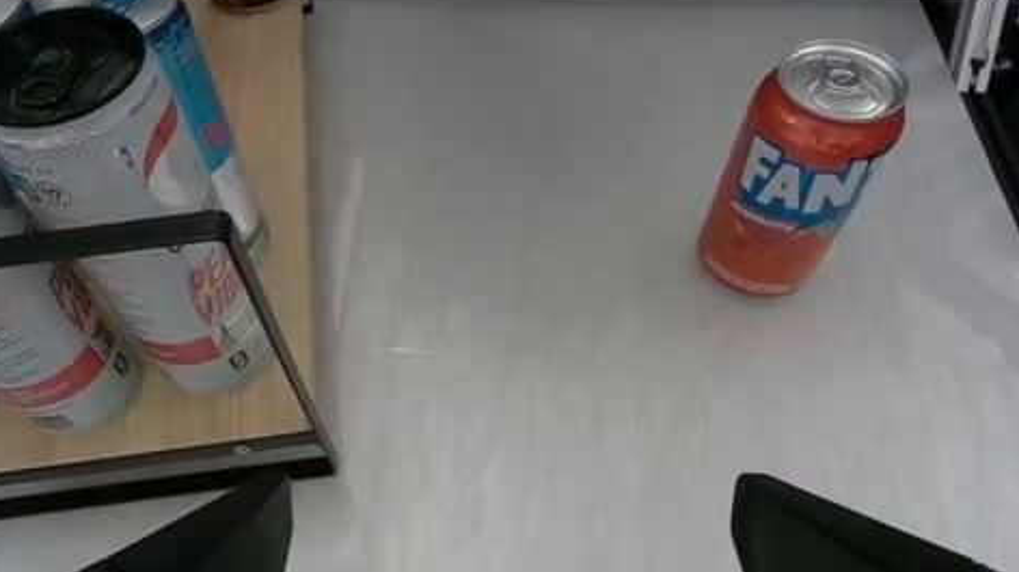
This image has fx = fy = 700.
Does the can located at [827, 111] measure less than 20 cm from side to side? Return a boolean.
True
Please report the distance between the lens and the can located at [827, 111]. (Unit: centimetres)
29.3 cm
